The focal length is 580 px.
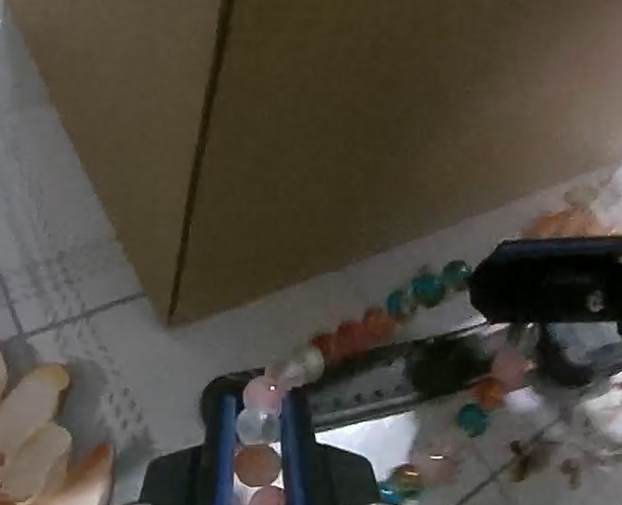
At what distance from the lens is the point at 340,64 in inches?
4.31

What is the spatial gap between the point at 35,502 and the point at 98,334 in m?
0.052

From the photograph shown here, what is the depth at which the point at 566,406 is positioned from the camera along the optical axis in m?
0.185

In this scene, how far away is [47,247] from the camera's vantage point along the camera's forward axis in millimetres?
165

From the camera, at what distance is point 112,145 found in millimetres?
152

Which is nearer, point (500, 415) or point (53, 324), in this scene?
point (53, 324)

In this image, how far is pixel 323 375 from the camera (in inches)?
6.29

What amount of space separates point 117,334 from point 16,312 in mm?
31

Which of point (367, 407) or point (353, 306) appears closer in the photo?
point (367, 407)

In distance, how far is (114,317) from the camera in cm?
15.7

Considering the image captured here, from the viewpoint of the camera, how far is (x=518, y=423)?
175 mm

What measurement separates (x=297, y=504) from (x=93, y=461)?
0.072m

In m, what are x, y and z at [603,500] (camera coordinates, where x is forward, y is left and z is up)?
(0.165, -0.102, -0.082)

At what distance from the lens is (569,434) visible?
178mm

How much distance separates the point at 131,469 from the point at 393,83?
0.366ft

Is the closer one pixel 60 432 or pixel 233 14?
pixel 233 14

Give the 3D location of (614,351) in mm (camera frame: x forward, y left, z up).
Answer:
(188, -112, -35)

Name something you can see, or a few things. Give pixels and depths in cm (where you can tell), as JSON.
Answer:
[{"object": "multicoloured bead necklace", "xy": [347, 338]}, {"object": "open cardboard box", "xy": [342, 82], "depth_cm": 11.5}]
